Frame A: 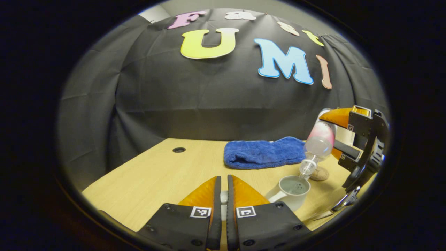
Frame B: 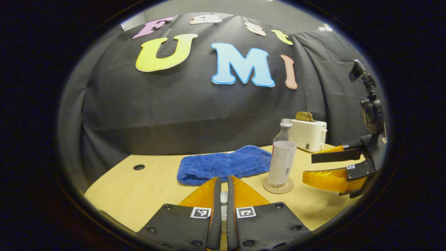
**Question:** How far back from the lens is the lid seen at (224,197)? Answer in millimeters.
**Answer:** 91 millimeters

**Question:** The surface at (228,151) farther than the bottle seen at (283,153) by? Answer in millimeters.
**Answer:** 360 millimeters

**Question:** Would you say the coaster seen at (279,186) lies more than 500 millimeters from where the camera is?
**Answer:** No

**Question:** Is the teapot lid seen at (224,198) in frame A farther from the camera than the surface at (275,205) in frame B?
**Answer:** Yes

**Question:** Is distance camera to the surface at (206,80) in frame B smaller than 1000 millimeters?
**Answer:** Yes

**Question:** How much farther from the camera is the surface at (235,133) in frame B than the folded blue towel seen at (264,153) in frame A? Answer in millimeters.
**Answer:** 216 millimeters

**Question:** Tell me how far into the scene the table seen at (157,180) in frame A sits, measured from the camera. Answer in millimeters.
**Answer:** 225 millimeters

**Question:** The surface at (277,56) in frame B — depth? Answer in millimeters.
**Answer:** 554 millimeters

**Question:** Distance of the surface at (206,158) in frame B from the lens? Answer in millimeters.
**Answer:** 418 millimeters

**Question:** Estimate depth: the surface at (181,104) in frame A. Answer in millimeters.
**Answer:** 534 millimeters

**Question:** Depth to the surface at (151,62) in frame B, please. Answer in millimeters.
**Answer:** 387 millimeters

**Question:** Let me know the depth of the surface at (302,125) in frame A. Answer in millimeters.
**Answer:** 542 millimeters

